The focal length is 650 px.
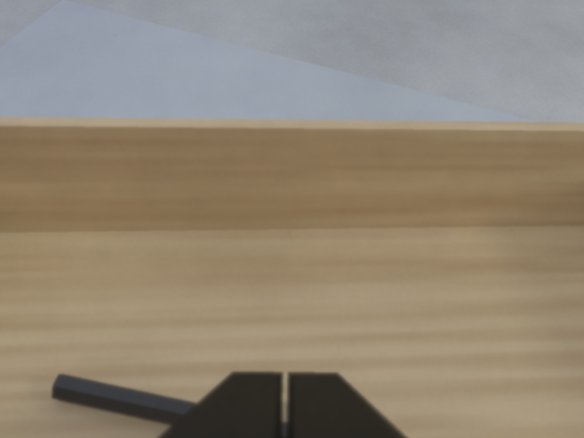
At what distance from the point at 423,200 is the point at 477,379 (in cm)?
4.2

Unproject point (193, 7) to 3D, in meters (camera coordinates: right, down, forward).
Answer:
(-0.035, -0.074, 0.229)

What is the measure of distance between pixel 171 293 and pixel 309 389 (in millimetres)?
54

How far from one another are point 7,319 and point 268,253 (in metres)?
0.055

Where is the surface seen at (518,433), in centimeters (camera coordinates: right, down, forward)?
(4.2, 4.0, 12.1)

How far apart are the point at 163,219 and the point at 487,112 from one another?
10.7 cm

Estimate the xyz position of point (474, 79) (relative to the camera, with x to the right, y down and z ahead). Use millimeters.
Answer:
(59, -46, 211)

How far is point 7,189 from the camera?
137mm

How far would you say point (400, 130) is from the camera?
0.440ft

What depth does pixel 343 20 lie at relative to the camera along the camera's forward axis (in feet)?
0.759

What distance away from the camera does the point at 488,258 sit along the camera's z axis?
0.495ft

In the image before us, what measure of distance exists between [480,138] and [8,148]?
0.096 m

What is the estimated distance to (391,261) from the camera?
0.486 feet

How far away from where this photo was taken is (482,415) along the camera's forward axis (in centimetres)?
12.3

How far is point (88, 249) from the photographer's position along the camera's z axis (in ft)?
0.473

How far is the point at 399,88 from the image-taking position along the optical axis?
203 mm

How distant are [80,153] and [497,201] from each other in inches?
3.68

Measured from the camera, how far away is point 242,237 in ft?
0.492
